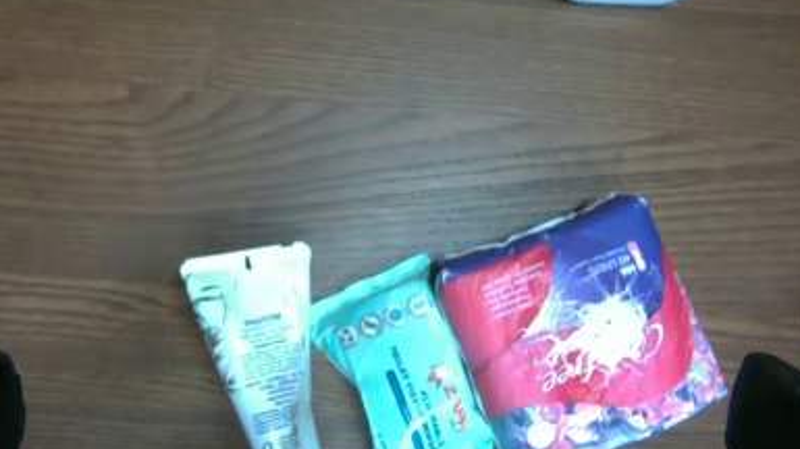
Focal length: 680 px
- How big is the sideways gap from the hand to the tube seen at (248, 285), and which way? Round it.
- About 6 centimeters to the left, I think.
- fingertips—the teal packet seen at (383, 333) distance? Round it.
- Around 30 centimeters to the teal packet seen at (383, 333).
- What's the distance to the tube seen at (248, 285) from the camera position? Round it.
- That's 37 centimeters.
